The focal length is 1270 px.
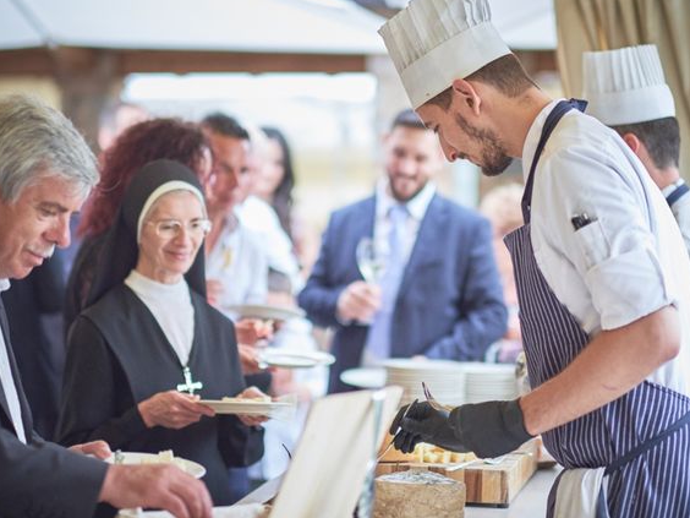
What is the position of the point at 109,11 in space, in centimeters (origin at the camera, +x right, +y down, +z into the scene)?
(-123, -129, 664)

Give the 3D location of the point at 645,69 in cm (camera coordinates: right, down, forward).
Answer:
(78, -49, 330)

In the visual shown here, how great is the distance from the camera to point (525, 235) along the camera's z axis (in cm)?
229

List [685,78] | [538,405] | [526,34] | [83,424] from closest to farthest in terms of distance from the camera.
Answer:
[538,405], [83,424], [685,78], [526,34]

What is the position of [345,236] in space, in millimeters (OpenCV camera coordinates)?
(3, -93, 5372)

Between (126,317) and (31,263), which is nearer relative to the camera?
(31,263)

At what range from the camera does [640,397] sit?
2.22 meters

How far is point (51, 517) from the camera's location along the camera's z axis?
6.52 feet

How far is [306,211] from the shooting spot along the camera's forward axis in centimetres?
1563

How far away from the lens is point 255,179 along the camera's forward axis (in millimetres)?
5338

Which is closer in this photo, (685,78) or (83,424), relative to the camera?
(83,424)

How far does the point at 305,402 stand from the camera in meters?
6.01

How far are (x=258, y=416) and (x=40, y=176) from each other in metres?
1.04

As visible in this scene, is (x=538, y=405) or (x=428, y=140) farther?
(x=428, y=140)

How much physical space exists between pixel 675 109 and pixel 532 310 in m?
1.55

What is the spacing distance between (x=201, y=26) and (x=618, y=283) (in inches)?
196

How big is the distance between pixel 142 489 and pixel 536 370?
79 centimetres

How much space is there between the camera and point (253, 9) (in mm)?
6623

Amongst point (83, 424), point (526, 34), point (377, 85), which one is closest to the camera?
point (83, 424)

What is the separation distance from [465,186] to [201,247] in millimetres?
4849

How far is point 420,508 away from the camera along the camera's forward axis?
240 cm

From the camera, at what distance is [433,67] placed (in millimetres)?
2372

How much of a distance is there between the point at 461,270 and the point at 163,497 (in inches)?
130
